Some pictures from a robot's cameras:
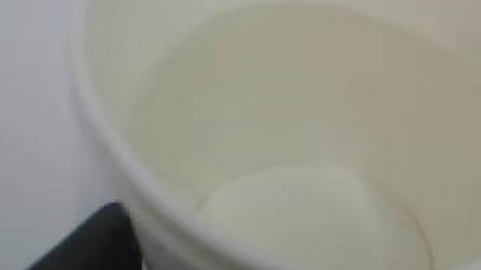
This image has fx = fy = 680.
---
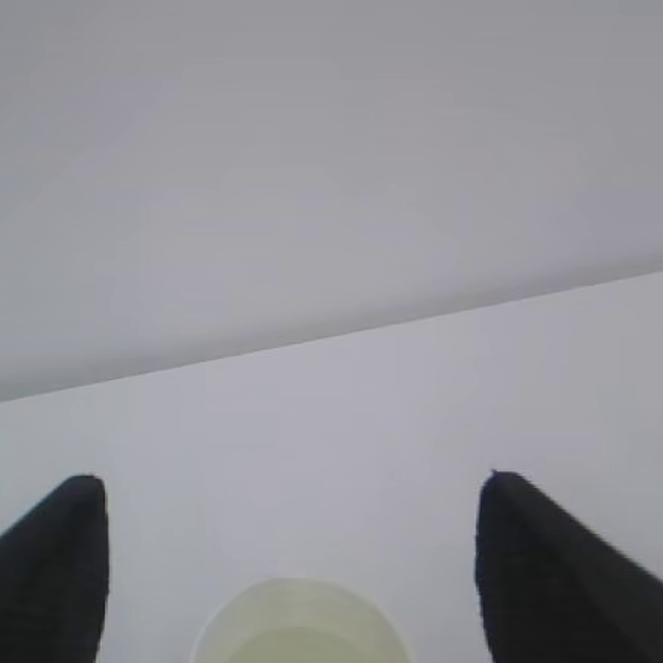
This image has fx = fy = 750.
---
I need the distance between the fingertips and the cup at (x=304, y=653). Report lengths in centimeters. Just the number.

16.3

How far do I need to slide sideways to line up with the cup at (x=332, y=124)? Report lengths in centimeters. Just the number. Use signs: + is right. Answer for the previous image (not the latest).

+0.4

